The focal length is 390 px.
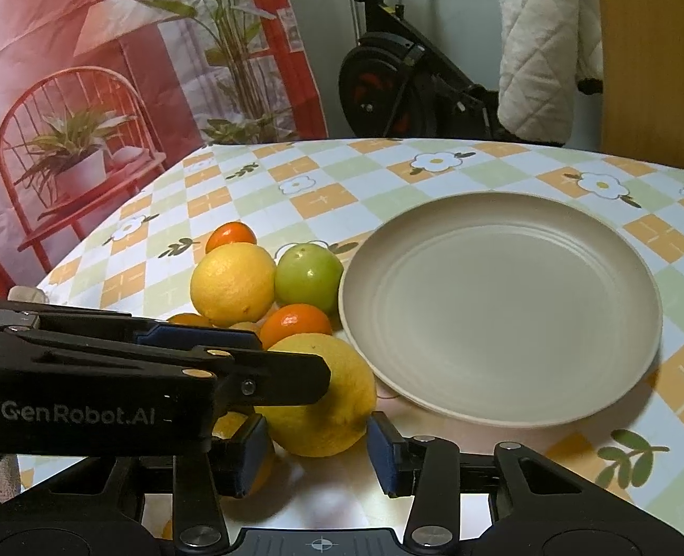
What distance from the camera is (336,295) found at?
9.48 inches

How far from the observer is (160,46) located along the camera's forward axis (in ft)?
2.617

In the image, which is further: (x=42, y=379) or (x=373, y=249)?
(x=373, y=249)

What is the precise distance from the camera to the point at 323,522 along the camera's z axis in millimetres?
151

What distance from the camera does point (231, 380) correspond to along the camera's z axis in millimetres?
112

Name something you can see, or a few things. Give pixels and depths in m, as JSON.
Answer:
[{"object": "lemon", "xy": [330, 409], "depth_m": 0.153}, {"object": "plate", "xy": [499, 303], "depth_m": 0.226}]

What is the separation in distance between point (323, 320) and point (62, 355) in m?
0.159

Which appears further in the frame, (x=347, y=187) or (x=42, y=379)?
(x=347, y=187)

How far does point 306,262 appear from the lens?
0.237 m

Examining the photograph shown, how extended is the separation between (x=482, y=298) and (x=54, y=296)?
0.457 m

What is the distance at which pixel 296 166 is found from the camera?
0.474m

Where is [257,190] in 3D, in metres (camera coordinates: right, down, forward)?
(-0.096, -0.103, 0.444)

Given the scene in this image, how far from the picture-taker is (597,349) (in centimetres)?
18.0

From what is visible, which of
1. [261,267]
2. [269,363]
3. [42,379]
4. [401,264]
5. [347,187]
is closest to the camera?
[42,379]

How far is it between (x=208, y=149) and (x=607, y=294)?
637 millimetres

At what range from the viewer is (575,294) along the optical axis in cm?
21.4

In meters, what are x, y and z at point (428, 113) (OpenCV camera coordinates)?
(0.273, -0.520, 1.139)

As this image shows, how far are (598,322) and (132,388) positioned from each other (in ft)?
0.749
